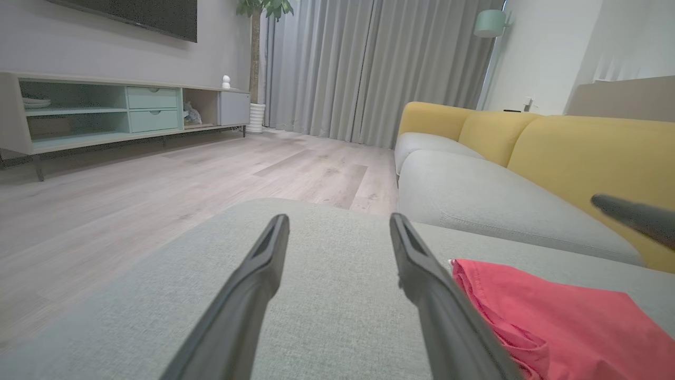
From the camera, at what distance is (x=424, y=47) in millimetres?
3211

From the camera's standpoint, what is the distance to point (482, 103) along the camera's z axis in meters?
3.10

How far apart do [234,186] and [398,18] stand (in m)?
3.07

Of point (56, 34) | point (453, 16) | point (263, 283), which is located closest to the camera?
point (263, 283)

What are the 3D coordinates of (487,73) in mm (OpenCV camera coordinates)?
(1858, -1582, 3117)

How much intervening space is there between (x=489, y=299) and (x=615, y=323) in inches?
4.59

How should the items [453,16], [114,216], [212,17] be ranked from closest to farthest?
[114,216]
[212,17]
[453,16]

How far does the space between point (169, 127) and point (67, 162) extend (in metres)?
0.64

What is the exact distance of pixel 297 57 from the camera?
11.564ft

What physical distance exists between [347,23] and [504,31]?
1859 millimetres

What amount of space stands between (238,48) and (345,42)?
1.36 meters

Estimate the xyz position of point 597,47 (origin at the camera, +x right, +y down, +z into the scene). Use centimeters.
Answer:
(151.4, -89.3, 139.7)

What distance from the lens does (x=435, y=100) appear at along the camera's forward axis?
11.097 feet

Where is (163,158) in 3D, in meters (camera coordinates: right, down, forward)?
(-1.236, -0.302, 1.804)

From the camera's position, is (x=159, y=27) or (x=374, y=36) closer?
(x=159, y=27)

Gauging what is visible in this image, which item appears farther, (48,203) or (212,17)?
(212,17)

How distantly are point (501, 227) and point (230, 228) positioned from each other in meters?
0.61

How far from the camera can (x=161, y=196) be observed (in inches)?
49.51

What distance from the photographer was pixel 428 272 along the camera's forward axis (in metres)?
0.07

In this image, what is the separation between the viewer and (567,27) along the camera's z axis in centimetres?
164.8

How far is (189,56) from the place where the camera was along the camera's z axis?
231.2 centimetres

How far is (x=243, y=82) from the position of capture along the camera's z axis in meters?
3.17
